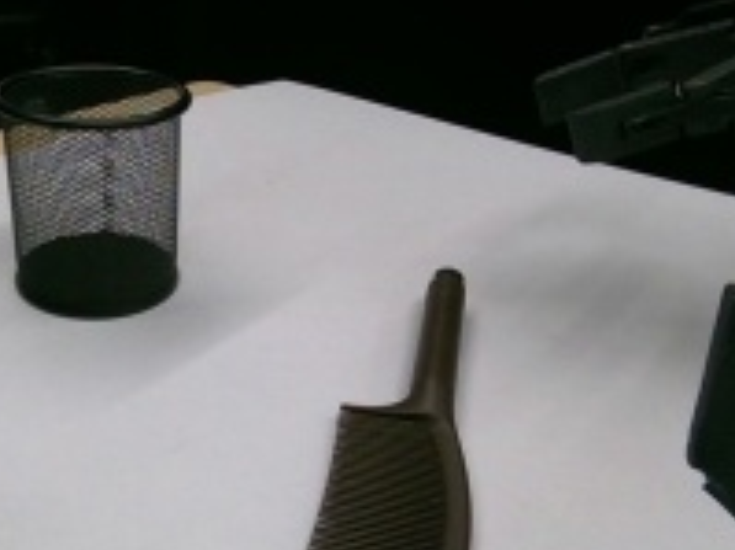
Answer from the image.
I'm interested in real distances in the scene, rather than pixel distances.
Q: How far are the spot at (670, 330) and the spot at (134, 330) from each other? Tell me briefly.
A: Straight line: 273 mm.
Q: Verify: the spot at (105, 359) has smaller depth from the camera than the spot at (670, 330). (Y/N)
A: Y.
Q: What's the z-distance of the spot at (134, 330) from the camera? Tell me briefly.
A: Somewhere near 367 mm.
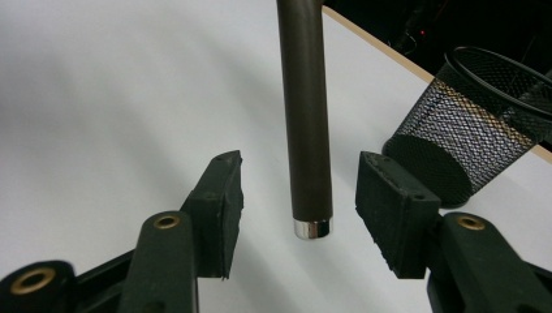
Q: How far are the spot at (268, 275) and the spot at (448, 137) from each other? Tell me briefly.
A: Straight line: 150 mm.
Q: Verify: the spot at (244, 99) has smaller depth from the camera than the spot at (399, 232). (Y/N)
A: N.
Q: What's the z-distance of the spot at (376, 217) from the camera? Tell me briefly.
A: Somewhere near 80 mm.
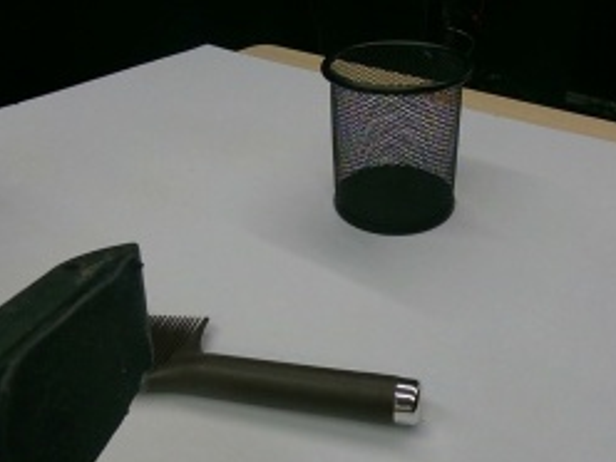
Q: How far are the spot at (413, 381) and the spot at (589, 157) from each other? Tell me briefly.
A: Straight line: 285 mm.
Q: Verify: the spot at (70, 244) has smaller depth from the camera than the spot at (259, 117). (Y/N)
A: Y.
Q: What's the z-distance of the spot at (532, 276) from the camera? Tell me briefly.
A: Somewhere near 296 mm.
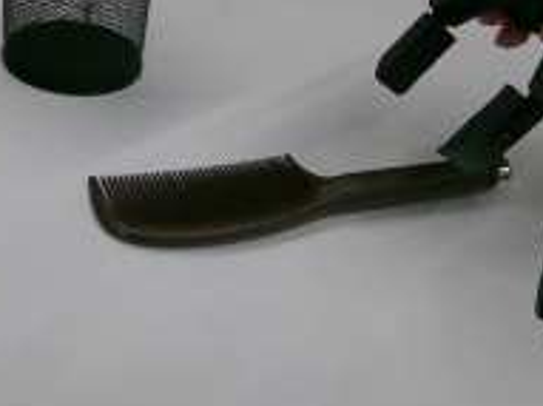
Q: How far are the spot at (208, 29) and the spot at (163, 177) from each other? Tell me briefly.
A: Straight line: 188 mm.
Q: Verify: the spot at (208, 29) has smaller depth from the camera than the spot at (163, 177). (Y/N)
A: N.
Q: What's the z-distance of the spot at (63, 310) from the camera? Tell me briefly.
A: Somewhere near 222 mm.
